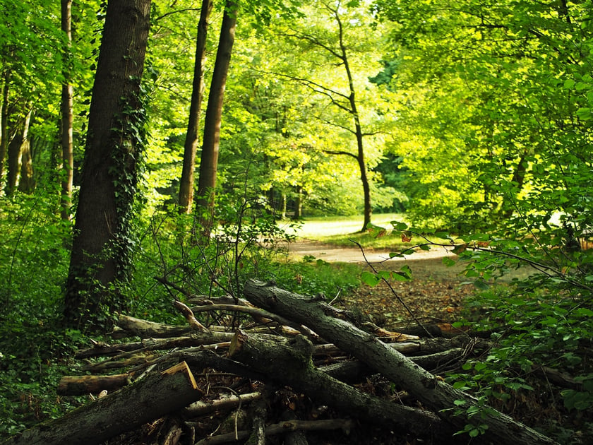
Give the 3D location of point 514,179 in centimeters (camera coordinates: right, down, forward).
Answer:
(380, -76, 884)

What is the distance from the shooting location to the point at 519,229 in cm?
571

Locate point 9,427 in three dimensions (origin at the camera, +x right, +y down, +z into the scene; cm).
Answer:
(-237, 169, 419)

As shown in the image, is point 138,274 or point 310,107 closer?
point 138,274

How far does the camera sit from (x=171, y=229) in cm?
1134

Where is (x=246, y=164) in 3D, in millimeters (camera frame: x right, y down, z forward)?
(-2984, -3443, 29969)

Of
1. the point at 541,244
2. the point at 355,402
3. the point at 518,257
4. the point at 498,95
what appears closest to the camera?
the point at 518,257

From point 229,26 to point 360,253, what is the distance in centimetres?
962

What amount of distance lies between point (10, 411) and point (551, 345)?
4539 millimetres

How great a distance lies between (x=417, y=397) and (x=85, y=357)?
10.3 feet

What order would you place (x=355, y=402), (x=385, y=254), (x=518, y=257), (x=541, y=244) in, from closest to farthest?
(x=518, y=257), (x=355, y=402), (x=541, y=244), (x=385, y=254)

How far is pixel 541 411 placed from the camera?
4.53 m

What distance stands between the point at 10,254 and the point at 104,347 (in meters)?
4.19

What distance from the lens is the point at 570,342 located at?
3900 mm

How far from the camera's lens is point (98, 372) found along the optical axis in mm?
4969

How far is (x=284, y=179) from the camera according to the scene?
87.6 ft

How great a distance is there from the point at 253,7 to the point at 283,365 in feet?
36.0

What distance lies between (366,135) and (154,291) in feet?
61.4

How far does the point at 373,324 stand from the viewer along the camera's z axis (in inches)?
201

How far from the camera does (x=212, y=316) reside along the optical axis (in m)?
5.87

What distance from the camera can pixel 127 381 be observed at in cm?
419

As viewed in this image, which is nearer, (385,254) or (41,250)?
(41,250)
